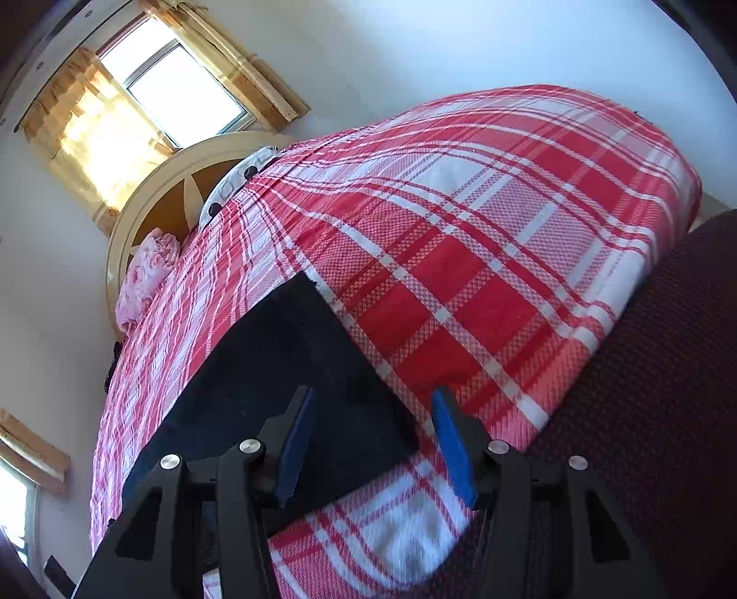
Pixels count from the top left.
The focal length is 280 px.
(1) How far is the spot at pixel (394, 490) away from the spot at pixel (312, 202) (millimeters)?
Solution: Around 363 mm
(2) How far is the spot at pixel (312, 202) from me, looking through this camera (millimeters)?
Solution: Around 372 mm
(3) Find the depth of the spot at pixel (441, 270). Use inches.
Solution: Around 6.9 in
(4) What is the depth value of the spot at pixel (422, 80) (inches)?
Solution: Around 46.0 in
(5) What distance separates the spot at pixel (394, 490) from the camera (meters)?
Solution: Around 0.135 m
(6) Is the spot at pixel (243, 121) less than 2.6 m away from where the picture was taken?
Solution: Yep
